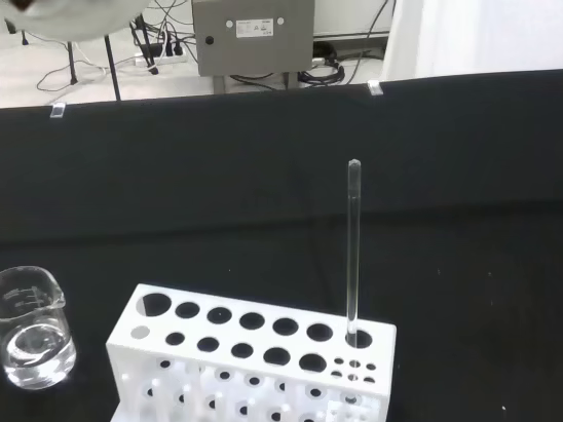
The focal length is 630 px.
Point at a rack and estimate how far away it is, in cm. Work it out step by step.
Position in the image: (249, 395)
Opposite edges: (111, 364), (388, 409)
Span in the image = √((388 − 111)² + (409 − 364)²) = 281 px
True span ≈ 22.8 cm
Depth = focal length × true span / span in the image = 630 × 22.8 / 281 = 51.1 cm
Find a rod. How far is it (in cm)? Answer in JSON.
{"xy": [351, 252], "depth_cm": 45.6}
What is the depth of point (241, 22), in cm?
232.3
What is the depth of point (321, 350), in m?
0.498
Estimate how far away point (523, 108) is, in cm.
94.5
